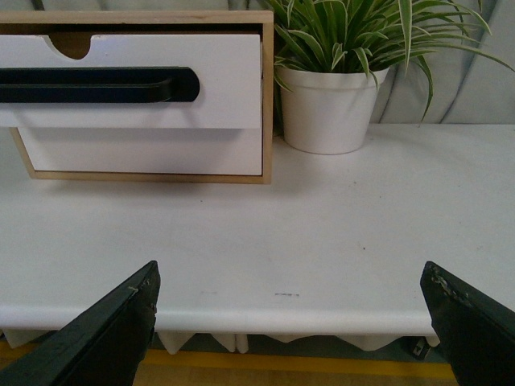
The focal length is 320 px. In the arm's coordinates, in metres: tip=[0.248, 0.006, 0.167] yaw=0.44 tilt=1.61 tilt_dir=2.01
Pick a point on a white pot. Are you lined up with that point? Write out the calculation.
White pot: pixel (327, 108)
Going straight down, the gripper lands: below the picture
Offset right in the picture ≈ 0.096 m
Offset up in the picture ≈ 0.406 m
Picture right, in the arm's axes = (cos(yaw), sin(yaw)) = (cos(0.44), sin(0.44)) = (0.905, 0.426)
Picture up, in the arm's axes = (-sin(yaw), cos(yaw)) = (-0.426, 0.905)
Move = offset right × picture right + offset up × picture up = 0.096 × (0.905, 0.426) + 0.406 × (-0.426, 0.905) = (-0.086, 0.408) m
New position = tip + move = (0.248, 0.006) + (-0.086, 0.408) = (0.162, 0.414) m
Length of the move = √((-0.086)² + 0.408²) = 0.417 m
Lined up (within 0.02 m)? 0.417 ≥ 0.02, so no
